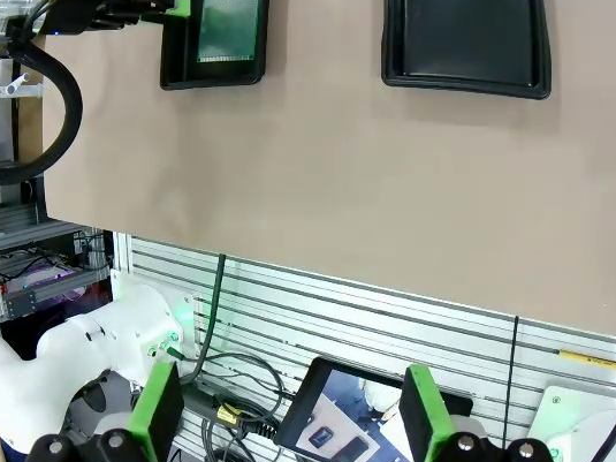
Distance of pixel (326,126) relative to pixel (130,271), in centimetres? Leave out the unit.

57.2

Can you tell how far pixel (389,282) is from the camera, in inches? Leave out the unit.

15.4

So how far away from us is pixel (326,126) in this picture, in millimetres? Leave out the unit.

391

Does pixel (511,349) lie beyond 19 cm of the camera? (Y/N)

Y

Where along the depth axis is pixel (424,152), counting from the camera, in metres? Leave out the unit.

0.354

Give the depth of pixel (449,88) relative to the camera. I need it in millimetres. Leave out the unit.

305

